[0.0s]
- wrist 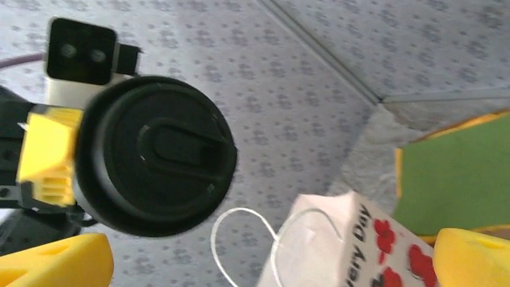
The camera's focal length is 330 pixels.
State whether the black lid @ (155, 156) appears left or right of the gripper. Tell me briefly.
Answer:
Left, as far as I can tell.
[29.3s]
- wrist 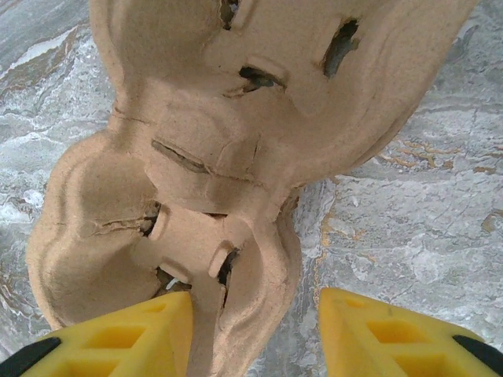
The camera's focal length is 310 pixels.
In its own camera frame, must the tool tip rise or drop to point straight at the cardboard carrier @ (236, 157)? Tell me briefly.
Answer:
Up from the camera's view.
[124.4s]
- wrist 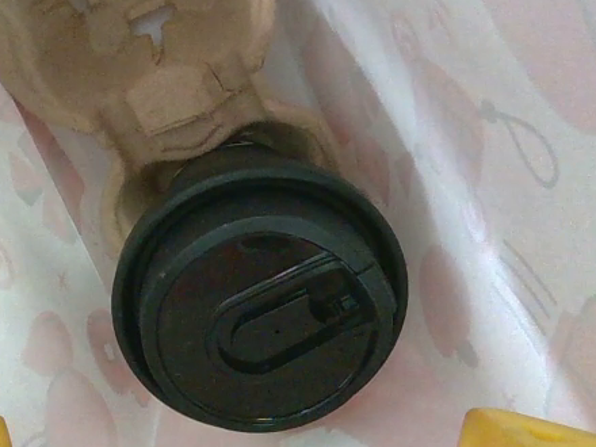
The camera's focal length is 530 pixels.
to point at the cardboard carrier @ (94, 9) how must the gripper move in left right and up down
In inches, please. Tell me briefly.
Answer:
2.2 inches left and 2.6 inches up.
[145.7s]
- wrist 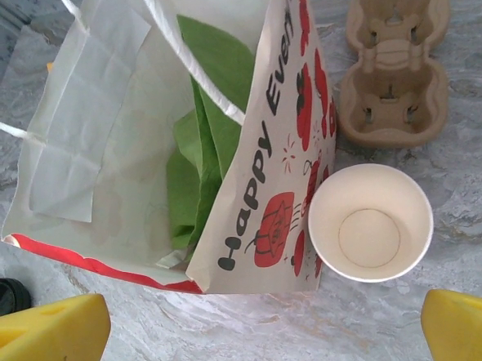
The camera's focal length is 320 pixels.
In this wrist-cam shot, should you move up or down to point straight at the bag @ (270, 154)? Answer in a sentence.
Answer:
Shift up.
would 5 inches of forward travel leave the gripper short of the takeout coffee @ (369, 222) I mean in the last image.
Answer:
yes
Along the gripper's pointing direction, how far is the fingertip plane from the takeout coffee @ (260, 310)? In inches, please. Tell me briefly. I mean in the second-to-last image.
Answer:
2.1 inches in the pointing direction.
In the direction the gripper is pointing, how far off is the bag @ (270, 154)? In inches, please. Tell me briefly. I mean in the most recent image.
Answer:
Close to 3.1 inches.
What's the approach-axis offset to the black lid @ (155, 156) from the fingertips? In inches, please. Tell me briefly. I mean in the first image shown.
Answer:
2.7 inches in the pointing direction.
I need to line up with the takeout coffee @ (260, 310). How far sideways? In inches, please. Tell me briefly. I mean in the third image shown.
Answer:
0.3 inches right.
